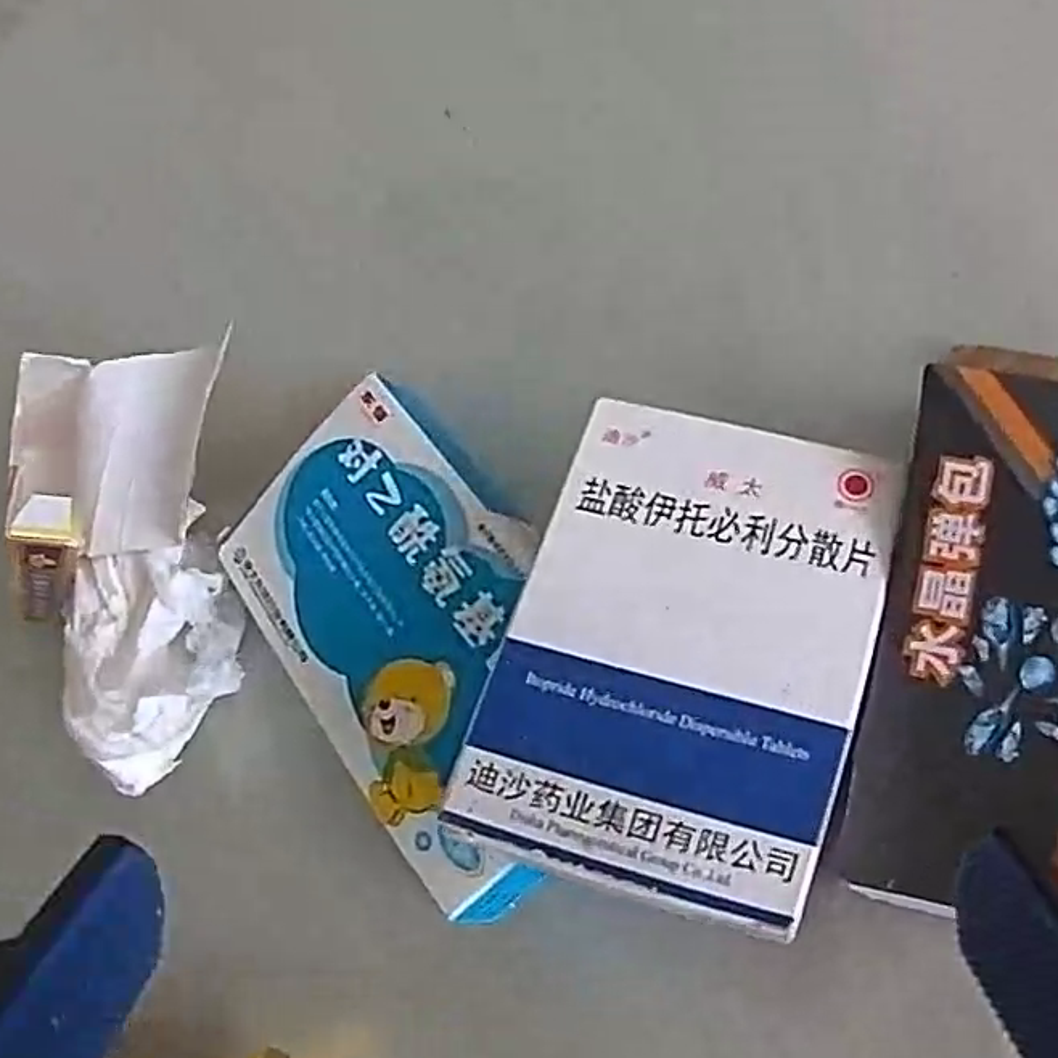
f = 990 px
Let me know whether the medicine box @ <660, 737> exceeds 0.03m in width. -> yes
